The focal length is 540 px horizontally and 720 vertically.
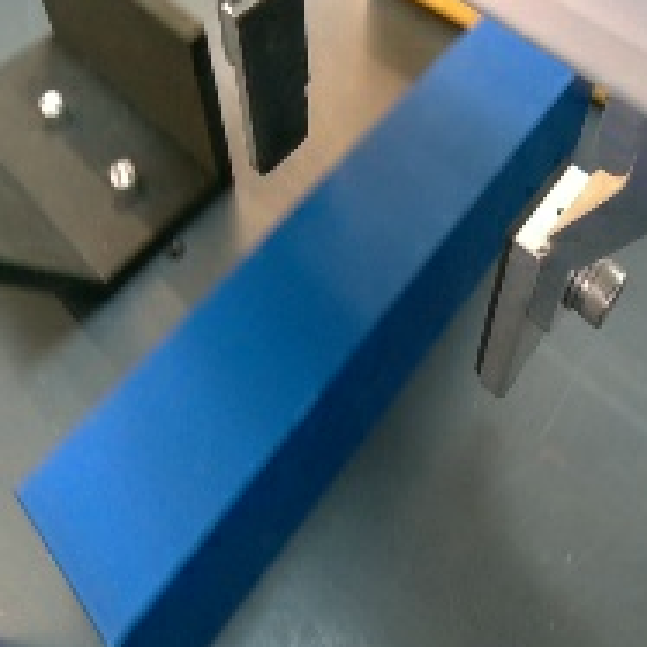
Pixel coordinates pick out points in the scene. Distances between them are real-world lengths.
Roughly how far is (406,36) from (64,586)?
212mm

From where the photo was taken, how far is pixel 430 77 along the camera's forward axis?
0.172 meters

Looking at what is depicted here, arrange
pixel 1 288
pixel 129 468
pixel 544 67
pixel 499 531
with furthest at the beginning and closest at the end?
pixel 1 288, pixel 544 67, pixel 499 531, pixel 129 468

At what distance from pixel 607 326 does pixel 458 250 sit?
2.22 inches

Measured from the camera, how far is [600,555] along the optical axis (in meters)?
0.135

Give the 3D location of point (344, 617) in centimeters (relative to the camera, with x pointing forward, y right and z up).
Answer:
(13.3, 0.5, -5.6)

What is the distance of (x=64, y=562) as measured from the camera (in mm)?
108

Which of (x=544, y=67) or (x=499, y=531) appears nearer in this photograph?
(x=499, y=531)

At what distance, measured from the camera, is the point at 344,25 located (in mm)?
255

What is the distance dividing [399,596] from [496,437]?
0.045 m

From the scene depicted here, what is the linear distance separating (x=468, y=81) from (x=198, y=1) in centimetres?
16.2

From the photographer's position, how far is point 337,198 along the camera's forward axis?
150 millimetres

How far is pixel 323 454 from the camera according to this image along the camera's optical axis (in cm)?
13.8

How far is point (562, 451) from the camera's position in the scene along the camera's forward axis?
0.489 ft

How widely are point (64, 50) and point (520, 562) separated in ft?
0.801

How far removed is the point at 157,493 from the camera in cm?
11.3

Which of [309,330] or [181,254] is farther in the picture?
[181,254]

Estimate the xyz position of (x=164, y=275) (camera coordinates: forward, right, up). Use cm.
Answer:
(19.1, -5.5, 1.3)

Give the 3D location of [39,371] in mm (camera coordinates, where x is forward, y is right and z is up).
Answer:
(176, -91, -12)

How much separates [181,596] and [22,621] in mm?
58

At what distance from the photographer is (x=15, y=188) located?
0.202 m

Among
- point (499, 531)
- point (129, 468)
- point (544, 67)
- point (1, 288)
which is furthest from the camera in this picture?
point (1, 288)

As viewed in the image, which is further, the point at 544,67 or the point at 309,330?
the point at 544,67
